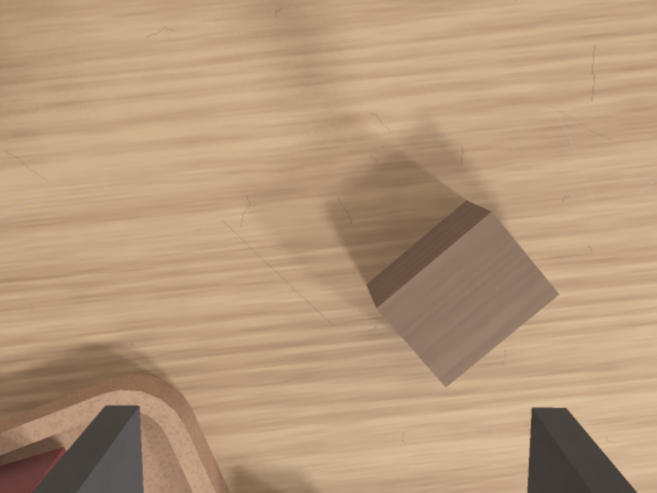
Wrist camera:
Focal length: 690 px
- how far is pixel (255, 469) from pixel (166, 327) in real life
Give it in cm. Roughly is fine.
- 6 centimetres
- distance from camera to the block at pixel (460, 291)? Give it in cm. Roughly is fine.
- 20 centimetres
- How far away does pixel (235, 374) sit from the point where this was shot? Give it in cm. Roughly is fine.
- 23 centimetres
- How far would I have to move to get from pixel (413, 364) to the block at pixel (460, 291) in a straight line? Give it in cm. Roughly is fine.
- 4 centimetres
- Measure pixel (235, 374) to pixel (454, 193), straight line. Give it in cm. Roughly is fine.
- 9 centimetres
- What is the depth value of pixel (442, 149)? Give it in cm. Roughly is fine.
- 22 centimetres
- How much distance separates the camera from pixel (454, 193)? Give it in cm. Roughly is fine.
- 22 centimetres
